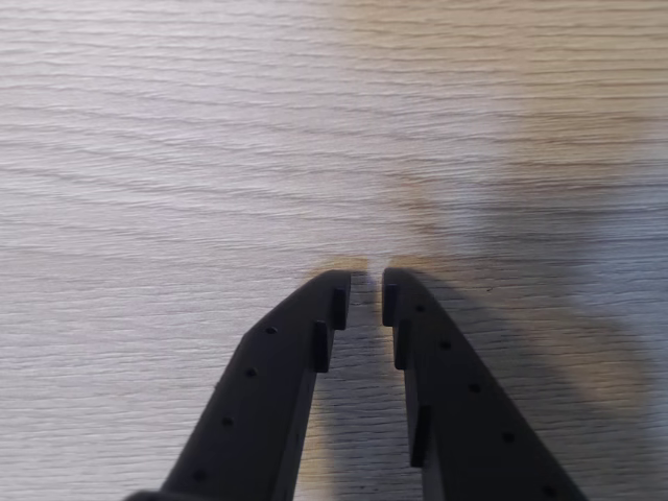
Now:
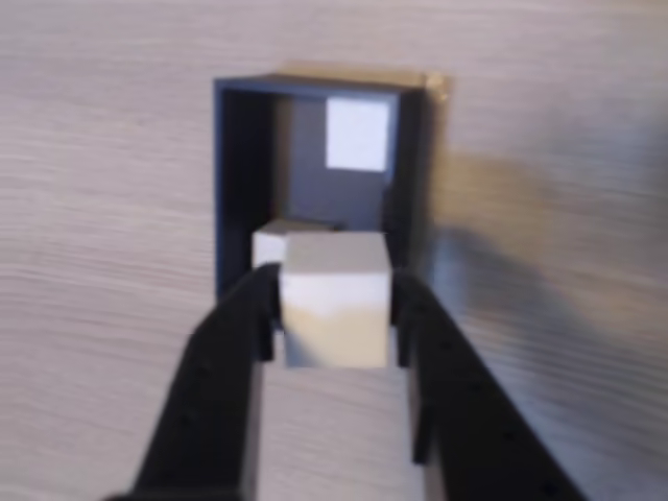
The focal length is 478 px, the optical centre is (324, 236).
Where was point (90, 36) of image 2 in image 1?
out of view
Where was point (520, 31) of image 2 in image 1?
out of view
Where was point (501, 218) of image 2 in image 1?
out of view
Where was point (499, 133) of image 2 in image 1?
out of view
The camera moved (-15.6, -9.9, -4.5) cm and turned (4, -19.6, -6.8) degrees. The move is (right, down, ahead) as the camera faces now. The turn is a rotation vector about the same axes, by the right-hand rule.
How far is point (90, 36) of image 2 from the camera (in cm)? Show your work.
Same point in image 1: out of view, so can't triangulate
Estimated depth ≈ 20.5 cm
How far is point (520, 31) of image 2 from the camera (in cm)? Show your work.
Same point in image 1: out of view, so can't triangulate
Estimated depth ≈ 15.0 cm
